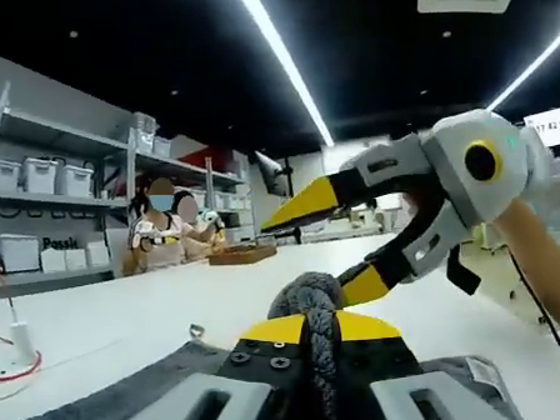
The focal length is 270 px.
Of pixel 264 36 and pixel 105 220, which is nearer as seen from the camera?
pixel 264 36

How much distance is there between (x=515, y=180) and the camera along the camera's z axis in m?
0.107

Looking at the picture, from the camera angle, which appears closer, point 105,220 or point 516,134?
point 516,134

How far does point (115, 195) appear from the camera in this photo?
2600 millimetres

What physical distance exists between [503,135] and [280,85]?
3429 millimetres

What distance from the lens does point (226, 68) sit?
2.656 meters

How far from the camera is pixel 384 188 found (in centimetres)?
16.6

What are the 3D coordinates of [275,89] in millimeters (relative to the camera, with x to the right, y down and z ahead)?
(-92, -1586, 3244)

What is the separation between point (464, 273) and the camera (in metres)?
0.171

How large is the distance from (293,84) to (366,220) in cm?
218.0

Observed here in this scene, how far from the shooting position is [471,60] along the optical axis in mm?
2287

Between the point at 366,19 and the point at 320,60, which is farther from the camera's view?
the point at 320,60

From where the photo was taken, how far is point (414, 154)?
16.4cm

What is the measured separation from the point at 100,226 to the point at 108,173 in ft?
1.998

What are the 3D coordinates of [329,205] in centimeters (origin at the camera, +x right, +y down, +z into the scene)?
(2.9, -0.3, 15.4)

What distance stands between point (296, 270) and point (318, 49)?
2.503 meters

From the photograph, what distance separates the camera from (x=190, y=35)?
79.04 inches
